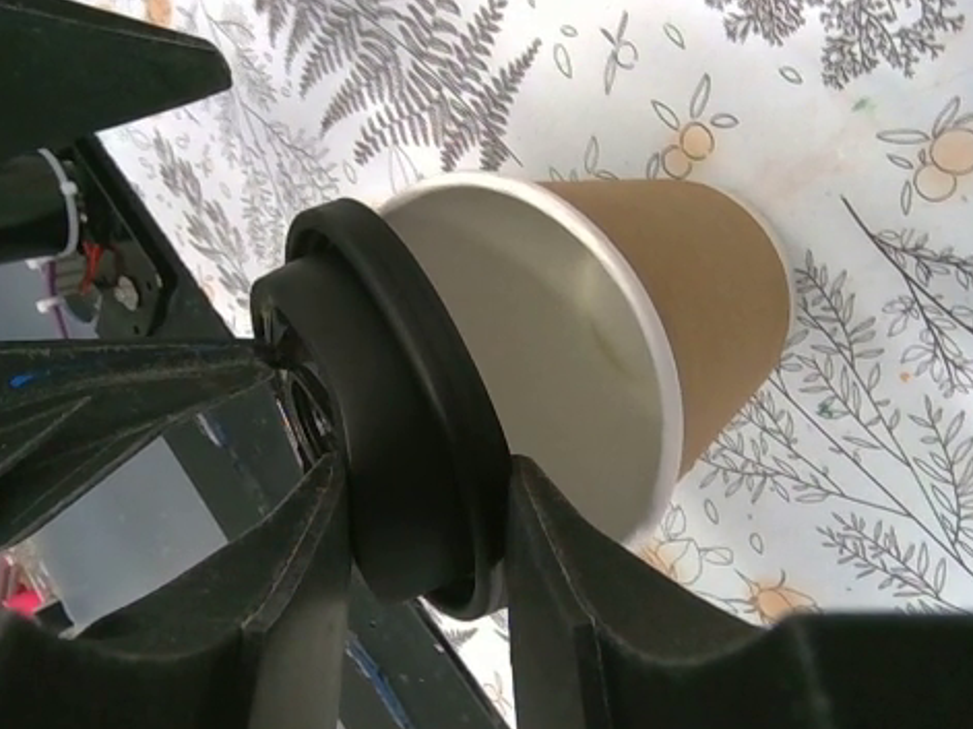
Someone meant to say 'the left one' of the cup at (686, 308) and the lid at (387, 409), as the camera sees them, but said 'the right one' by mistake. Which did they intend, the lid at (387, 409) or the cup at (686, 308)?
the lid
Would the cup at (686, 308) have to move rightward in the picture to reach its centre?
no
